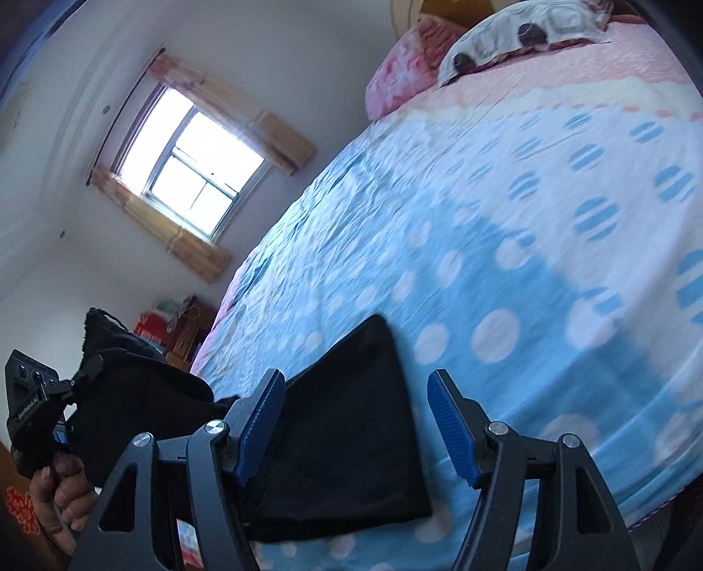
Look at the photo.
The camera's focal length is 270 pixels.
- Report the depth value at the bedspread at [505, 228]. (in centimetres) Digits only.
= 16.2
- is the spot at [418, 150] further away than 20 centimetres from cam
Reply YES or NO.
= YES
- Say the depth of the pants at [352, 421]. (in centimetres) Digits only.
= 19.0
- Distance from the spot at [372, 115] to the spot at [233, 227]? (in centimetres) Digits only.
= 171.4
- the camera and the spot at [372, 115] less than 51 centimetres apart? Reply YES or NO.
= NO
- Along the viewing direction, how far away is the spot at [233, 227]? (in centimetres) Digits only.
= 229.6
